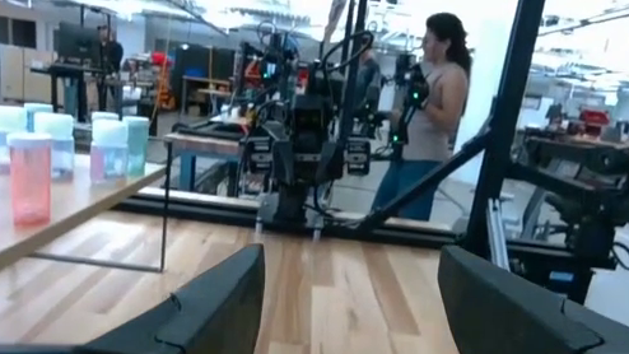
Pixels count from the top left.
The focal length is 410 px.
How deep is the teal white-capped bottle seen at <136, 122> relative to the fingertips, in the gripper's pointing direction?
33.7 cm

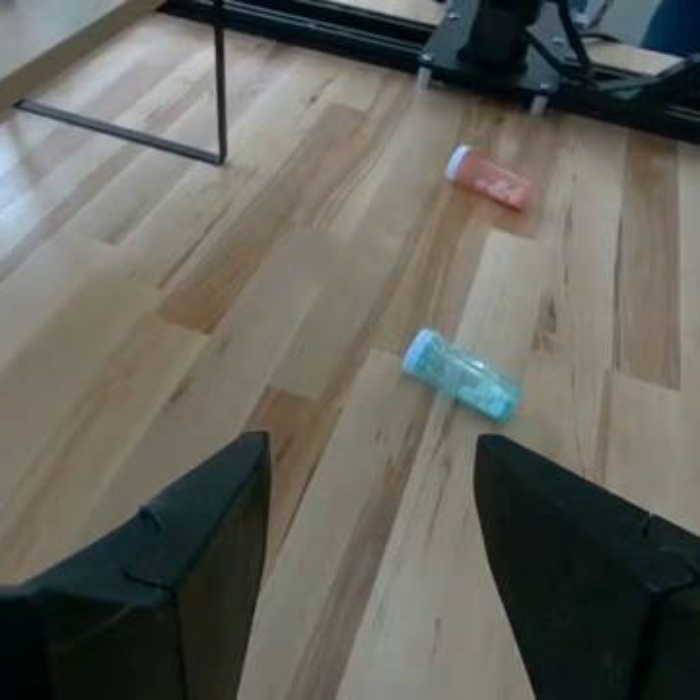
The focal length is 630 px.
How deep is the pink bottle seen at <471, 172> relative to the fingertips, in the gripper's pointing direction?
39.3 cm

